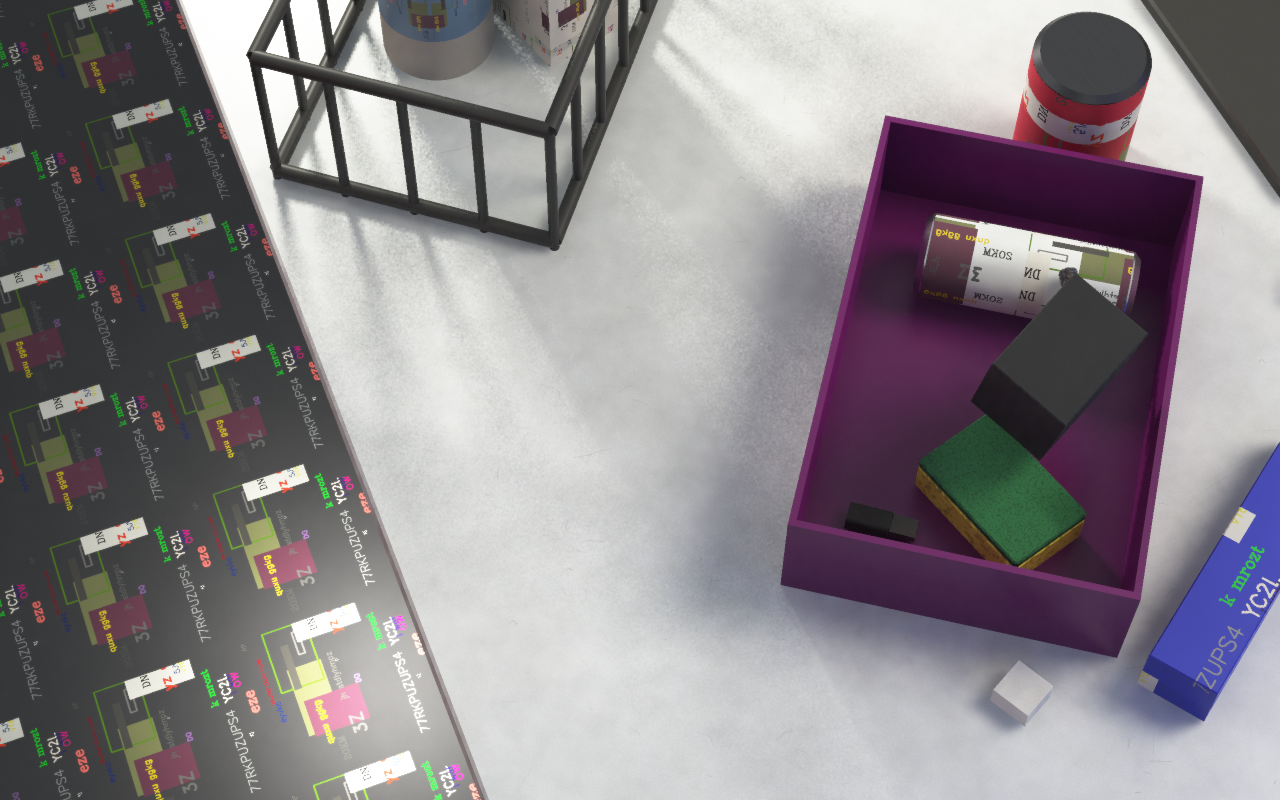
estimated depth of the box at pixel [1057, 366] ... 4 ft
deeper object, the plug at pixel [880, 522] vs the surface at [238, 768] ... the surface at [238, 768]
depth reading for the surface at [642, 22] ... 5 ft
depth at the sponge at pixel [999, 496] ... 5 ft
the block at pixel [1021, 693] depth estimate ... 5 ft
the surface at [1226, 93] camera distance ... 5 ft
the surface at [1047, 59] range from camera ... 5 ft
